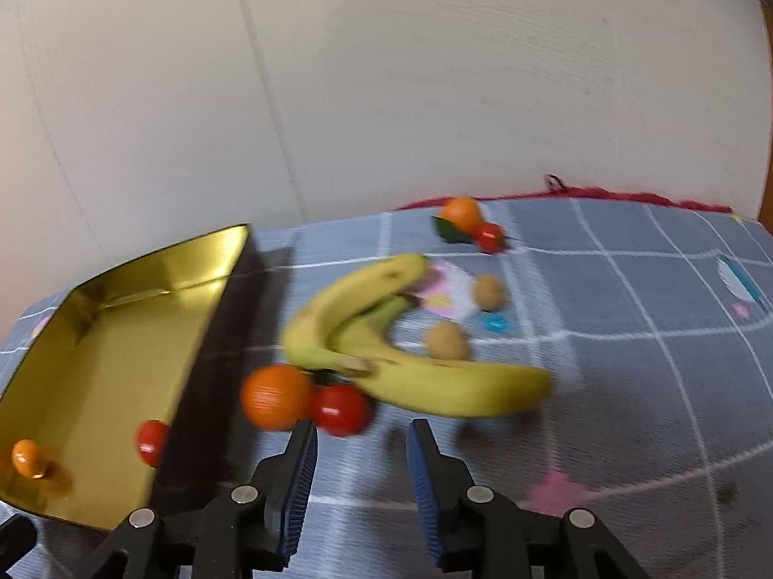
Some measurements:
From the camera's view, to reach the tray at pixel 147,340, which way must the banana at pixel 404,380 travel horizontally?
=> Left
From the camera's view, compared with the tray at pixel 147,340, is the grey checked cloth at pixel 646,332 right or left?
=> Right
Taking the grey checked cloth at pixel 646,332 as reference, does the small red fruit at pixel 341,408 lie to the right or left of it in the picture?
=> Left
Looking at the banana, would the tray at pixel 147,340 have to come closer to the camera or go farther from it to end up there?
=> Closer
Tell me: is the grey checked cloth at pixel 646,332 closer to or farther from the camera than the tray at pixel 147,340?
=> Closer
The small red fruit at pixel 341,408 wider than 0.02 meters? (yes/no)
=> Yes
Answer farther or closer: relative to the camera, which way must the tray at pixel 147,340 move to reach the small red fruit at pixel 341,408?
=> Closer
